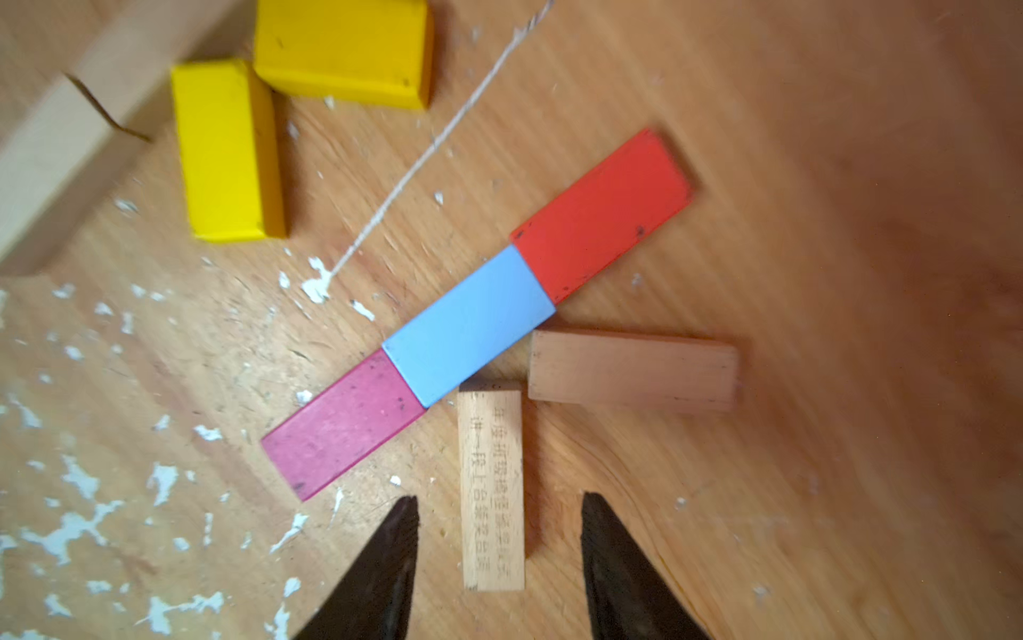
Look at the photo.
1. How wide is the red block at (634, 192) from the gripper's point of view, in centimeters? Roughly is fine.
Looks like 3 cm.
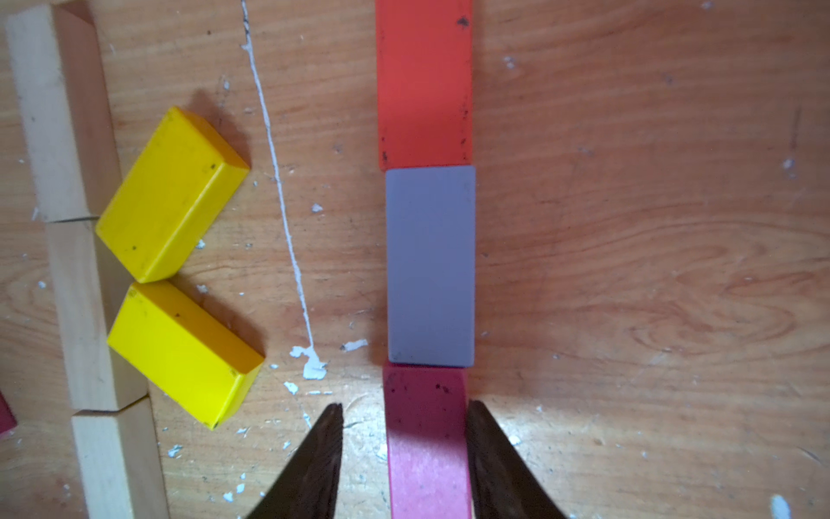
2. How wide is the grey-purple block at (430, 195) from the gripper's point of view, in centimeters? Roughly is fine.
Looks like 3 cm.
